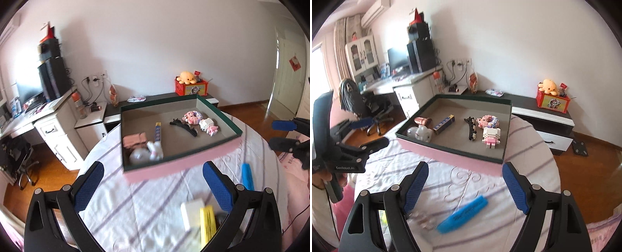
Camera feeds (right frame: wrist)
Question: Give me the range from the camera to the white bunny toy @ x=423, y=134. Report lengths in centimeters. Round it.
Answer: 29 cm

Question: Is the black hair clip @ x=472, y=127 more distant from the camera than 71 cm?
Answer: no

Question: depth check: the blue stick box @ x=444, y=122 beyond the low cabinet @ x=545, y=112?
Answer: no

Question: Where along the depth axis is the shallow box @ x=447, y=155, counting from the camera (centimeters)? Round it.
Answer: 24 cm

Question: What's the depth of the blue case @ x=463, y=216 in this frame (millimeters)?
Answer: 166 mm

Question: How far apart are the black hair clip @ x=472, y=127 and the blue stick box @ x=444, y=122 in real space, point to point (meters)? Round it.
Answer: 0.08 m

